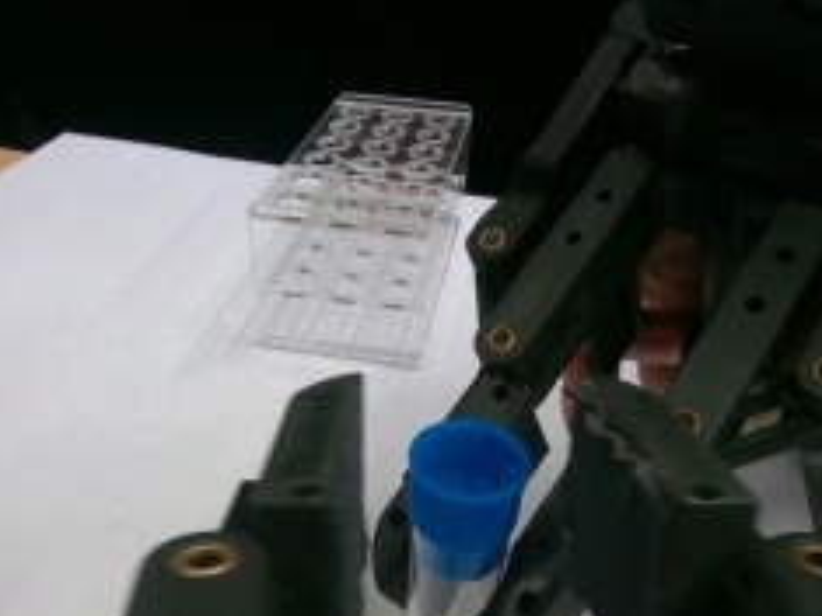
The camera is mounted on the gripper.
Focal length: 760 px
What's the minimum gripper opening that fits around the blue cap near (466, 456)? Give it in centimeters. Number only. 1.5
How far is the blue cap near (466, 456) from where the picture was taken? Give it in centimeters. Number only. 10.7
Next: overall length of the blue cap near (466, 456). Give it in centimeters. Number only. 2.2
